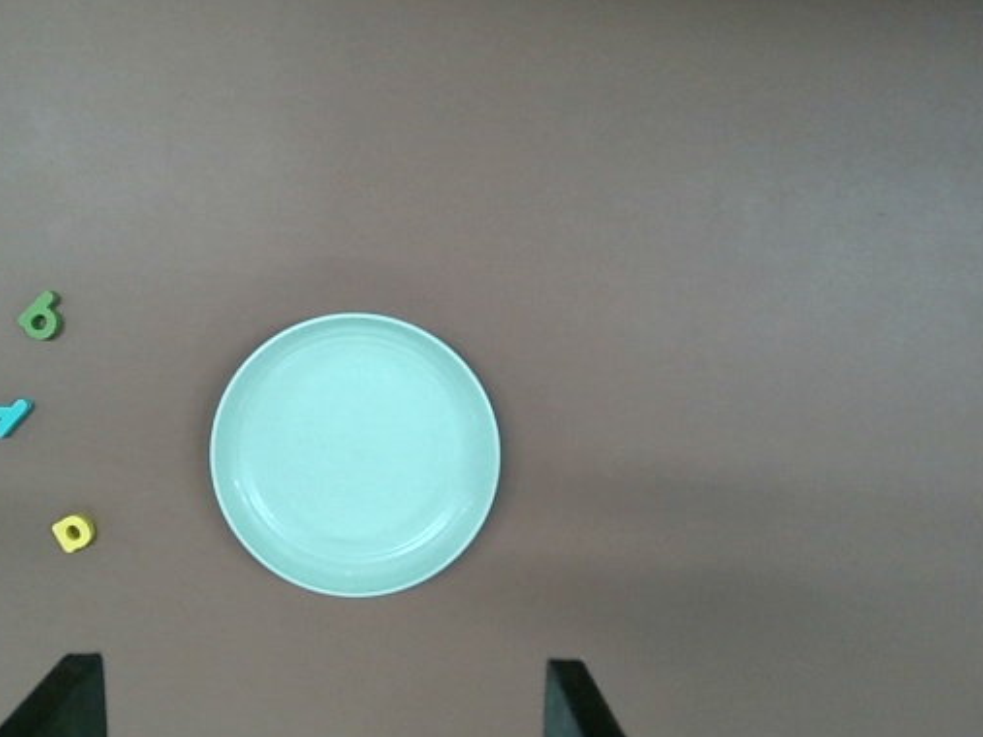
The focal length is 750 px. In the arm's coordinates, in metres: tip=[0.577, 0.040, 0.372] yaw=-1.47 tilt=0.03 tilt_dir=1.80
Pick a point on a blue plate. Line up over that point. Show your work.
Blue plate: at (357, 443)
Going straight down, the gripper lands at: (374, 424)
Offset right in the image: about -0.012 m
Offset up in the image: about -0.014 m
Image right, in the arm's axes = (cos(yaw), sin(yaw)) = (cos(-1.47), sin(-1.47)) = (0.101, -0.995)
Image up, in the arm's axes = (-sin(yaw), cos(yaw)) = (0.995, 0.101)
Move = offset right * image right + offset up * image up = -0.012 * (0.101, -0.995) + (-0.014) * (0.995, 0.101) = (-0.015, 0.011) m
Target = tip + move = (0.577, 0.040) + (-0.015, 0.011) = (0.562, 0.051) m
Length of the move = sqrt((-0.015)^2 + 0.011^2) = 0.019 m
Already lined up (within 0.02 m)? 0.019 < 0.02, so yes
